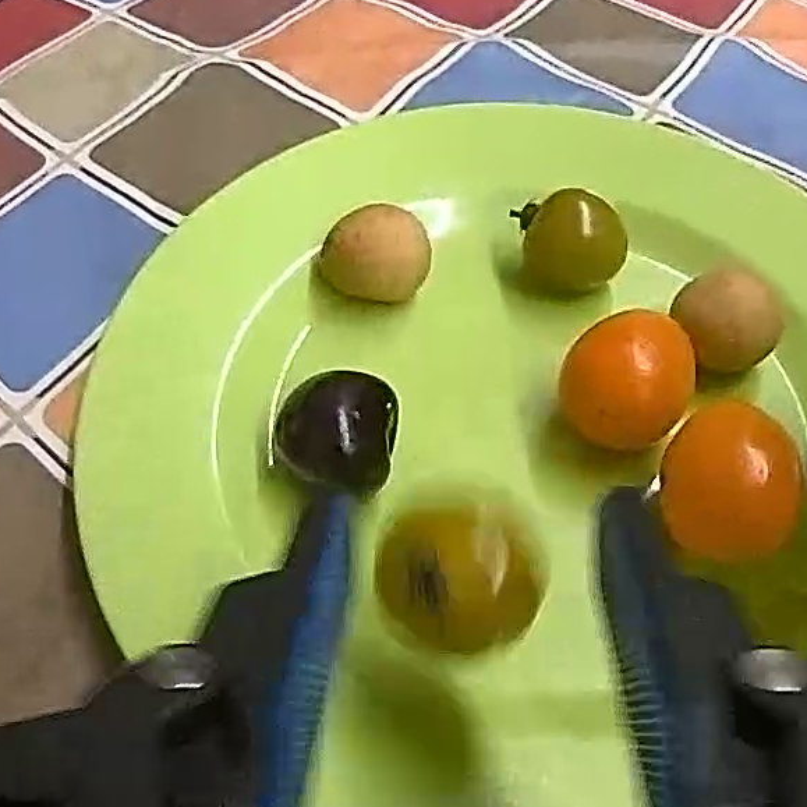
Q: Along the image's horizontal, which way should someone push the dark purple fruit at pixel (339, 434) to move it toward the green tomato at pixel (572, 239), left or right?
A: Right.
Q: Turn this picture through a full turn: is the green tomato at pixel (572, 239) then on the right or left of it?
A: Right.
